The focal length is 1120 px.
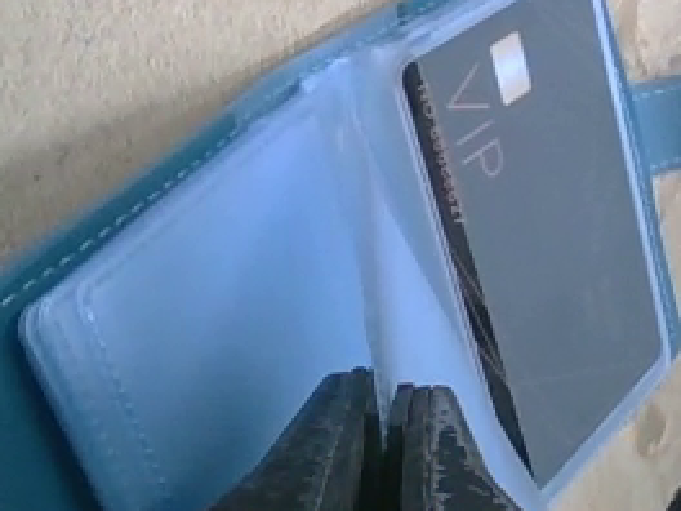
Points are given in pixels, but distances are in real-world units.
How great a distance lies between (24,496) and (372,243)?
62 millimetres

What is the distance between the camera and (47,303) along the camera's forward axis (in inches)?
5.01

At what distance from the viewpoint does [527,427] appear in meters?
0.202

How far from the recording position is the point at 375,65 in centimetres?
17.1

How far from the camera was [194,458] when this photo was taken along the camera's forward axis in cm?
14.4

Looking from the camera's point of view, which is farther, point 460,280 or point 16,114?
point 460,280

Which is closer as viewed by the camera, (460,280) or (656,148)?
(460,280)

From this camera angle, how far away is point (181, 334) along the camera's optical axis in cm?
14.1

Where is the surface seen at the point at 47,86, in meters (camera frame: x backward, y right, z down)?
(-0.143, -0.036, -0.021)

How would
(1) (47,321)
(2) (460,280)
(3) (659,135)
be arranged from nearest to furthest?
(1) (47,321), (2) (460,280), (3) (659,135)

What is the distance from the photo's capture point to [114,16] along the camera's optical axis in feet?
0.487

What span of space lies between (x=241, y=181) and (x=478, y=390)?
65 mm

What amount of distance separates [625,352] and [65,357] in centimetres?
12.7

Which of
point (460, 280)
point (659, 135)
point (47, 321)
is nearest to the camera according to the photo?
point (47, 321)

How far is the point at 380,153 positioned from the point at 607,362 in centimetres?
7.5

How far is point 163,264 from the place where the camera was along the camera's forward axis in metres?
0.139

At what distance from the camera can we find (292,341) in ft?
0.512

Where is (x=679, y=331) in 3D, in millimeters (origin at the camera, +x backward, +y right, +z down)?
(-235, 73, 16)

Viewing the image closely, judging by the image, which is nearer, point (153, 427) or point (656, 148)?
point (153, 427)

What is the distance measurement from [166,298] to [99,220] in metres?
0.013

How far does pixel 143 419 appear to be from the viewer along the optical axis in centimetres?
13.7

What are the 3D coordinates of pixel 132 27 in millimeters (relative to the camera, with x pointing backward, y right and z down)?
(-150, -27, -30)

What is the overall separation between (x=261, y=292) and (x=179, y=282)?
0.014 metres
